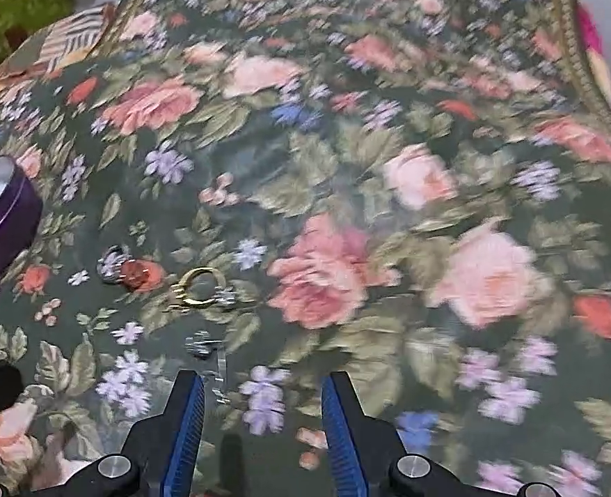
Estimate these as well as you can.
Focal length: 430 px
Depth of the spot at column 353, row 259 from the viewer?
18.7 centimetres
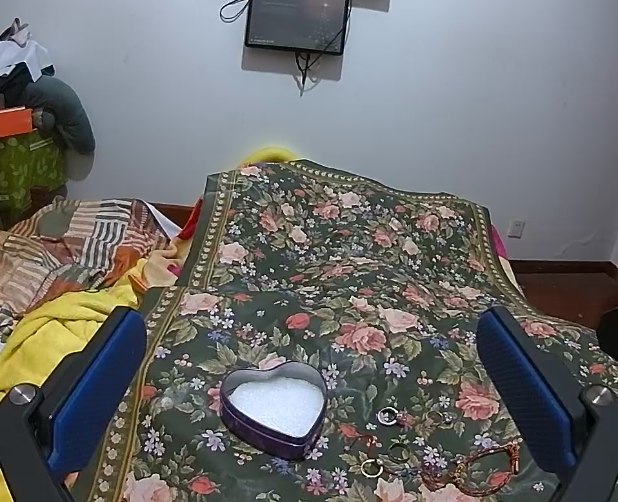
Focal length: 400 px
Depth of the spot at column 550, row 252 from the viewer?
193.7 centimetres
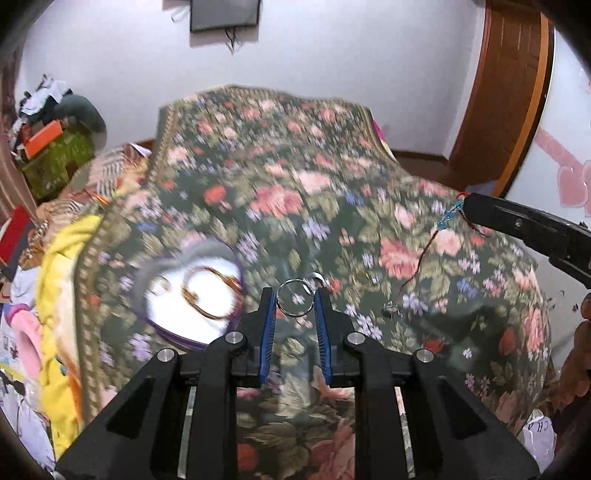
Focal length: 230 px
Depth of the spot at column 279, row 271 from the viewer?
22.1 centimetres
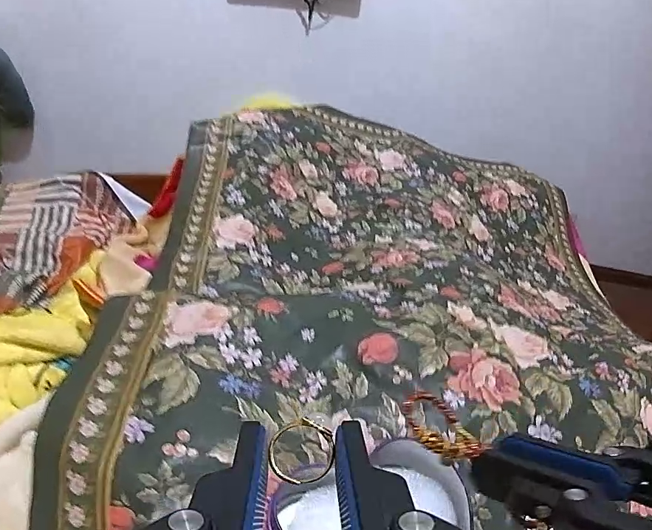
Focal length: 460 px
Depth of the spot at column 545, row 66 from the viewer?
139.7 centimetres
